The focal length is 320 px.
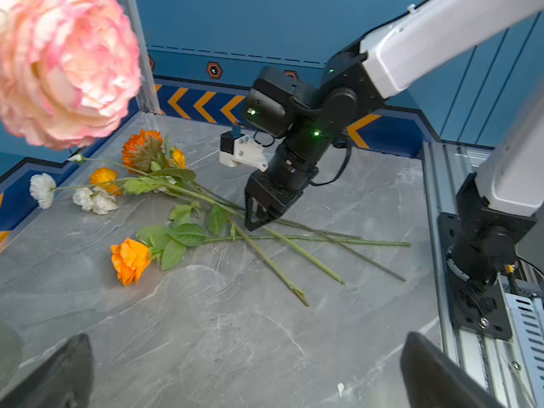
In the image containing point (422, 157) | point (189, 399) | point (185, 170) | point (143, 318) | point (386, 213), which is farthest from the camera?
point (422, 157)

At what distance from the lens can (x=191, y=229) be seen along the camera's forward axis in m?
0.54

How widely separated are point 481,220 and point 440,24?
245 millimetres

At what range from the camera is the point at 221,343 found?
1.458ft

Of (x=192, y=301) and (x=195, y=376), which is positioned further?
(x=192, y=301)

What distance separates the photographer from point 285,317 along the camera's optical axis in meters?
0.47

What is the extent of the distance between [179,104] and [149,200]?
1.178ft

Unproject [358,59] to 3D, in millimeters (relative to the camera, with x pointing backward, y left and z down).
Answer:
(-326, -89, -142)

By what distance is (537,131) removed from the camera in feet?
1.13

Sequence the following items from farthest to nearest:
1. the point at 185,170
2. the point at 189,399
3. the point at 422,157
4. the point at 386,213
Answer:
the point at 422,157
the point at 386,213
the point at 185,170
the point at 189,399

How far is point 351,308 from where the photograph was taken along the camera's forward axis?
19.03 inches

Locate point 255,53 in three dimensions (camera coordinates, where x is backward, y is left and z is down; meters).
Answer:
(-0.714, 0.042, -0.332)

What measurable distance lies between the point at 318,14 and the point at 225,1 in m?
0.21

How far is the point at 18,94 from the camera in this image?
11.2 centimetres

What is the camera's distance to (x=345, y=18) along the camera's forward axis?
0.62 meters

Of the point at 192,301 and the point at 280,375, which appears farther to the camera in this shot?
the point at 192,301

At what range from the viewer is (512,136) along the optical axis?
0.38m

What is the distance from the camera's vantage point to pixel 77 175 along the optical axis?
665 mm

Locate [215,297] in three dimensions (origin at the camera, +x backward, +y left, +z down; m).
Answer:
(-0.487, 0.088, 0.128)

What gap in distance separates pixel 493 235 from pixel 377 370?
21.3cm

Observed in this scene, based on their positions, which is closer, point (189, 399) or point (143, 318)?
point (189, 399)

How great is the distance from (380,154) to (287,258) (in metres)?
0.34

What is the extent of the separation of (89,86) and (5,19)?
3.4cm
